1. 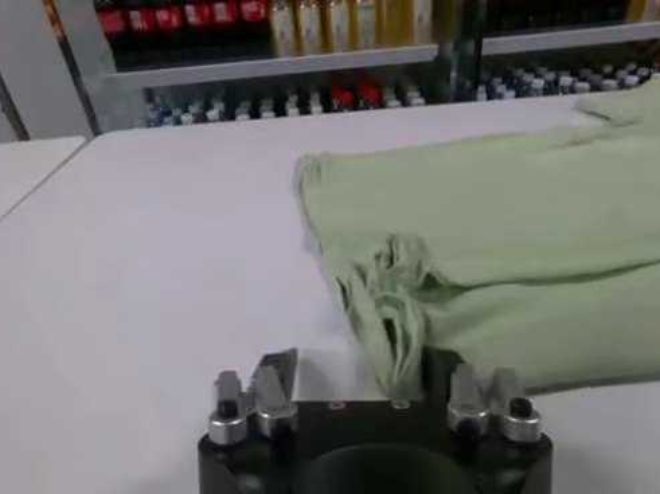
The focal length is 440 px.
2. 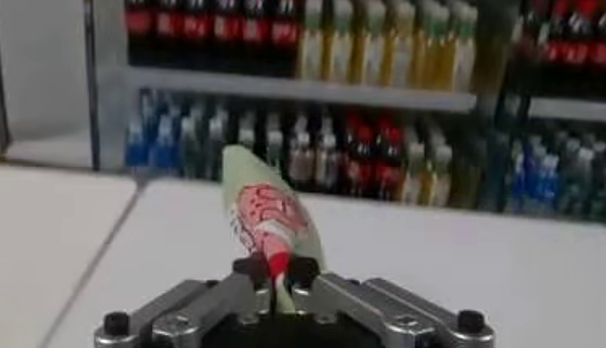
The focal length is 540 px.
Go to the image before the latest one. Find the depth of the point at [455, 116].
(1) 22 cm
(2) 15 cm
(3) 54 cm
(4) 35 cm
3
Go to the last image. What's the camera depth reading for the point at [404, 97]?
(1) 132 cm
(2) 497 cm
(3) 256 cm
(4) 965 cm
1
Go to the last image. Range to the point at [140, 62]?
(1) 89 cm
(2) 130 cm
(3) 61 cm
2
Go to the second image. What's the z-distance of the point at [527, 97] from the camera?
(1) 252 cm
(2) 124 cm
2
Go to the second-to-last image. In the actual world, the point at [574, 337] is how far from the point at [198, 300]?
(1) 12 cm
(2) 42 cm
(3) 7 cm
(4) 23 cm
4
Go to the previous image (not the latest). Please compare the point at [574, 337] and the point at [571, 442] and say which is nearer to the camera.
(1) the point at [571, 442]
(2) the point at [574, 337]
1
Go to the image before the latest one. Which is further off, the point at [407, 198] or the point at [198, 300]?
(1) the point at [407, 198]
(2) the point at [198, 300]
1
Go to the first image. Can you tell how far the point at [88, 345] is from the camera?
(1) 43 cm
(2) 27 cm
2
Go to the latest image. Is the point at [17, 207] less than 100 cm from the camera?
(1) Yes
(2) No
1
